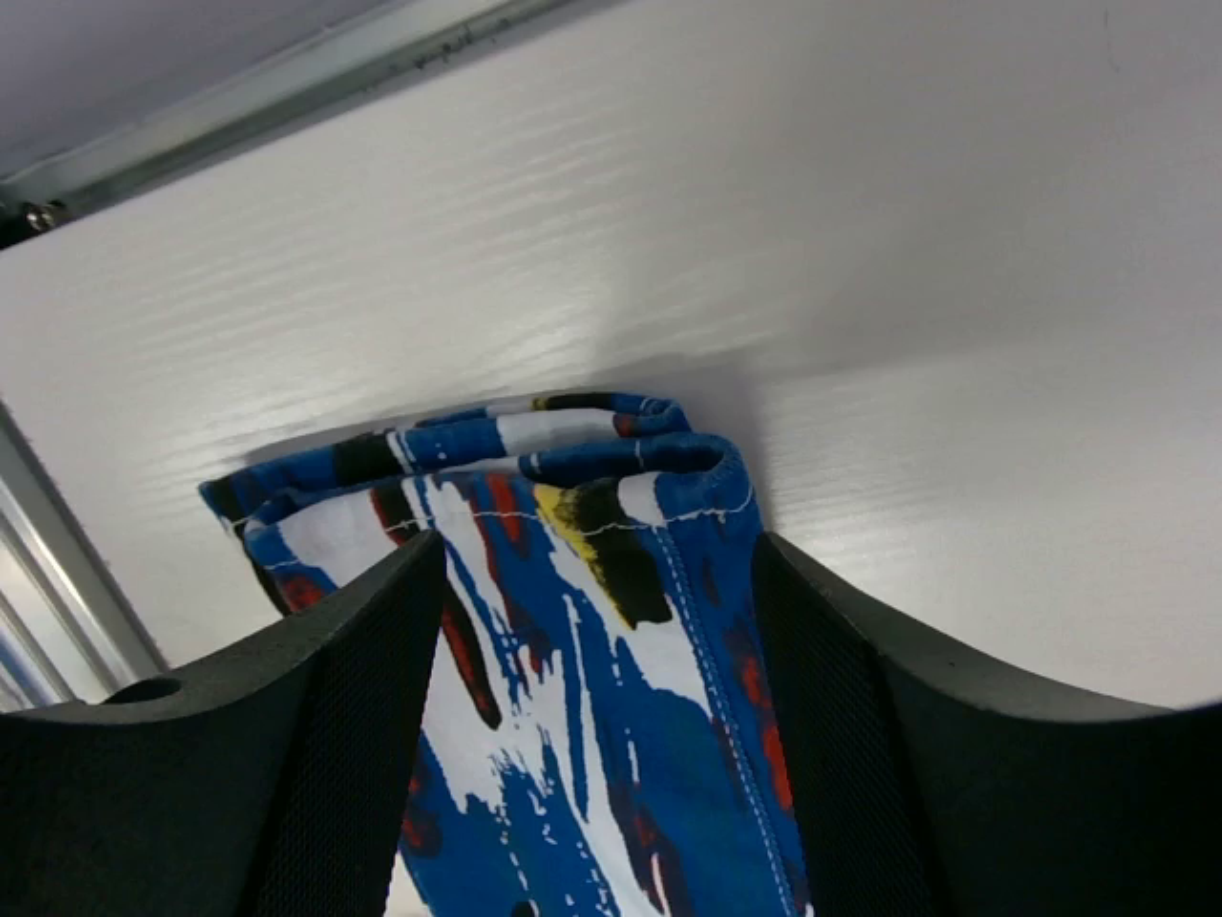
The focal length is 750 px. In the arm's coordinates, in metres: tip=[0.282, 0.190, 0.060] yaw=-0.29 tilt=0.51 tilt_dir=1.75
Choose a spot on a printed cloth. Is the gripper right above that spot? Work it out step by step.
Printed cloth: at (600, 774)
Where the gripper would land: (618, 508)
Gap right in the picture: about -0.008 m
Gap up in the picture: about -0.099 m
Picture right, in the arm's axes = (cos(yaw), sin(yaw)) = (cos(-0.29), sin(-0.29)) = (0.958, -0.286)
Picture up, in the arm's axes = (-sin(yaw), cos(yaw)) = (0.286, 0.958)
Move = gap right * picture right + gap up * picture up = -0.008 * (0.958, -0.286) + (-0.099) * (0.286, 0.958) = (-0.036, -0.093) m
Goal = tip + move = (0.282, 0.190) + (-0.036, -0.093) = (0.246, 0.097) m
Distance to move = sqrt((-0.036)^2 + (-0.093)^2) = 0.100 m
Lined up (within 0.02 m)? 0.100 >= 0.02, so no
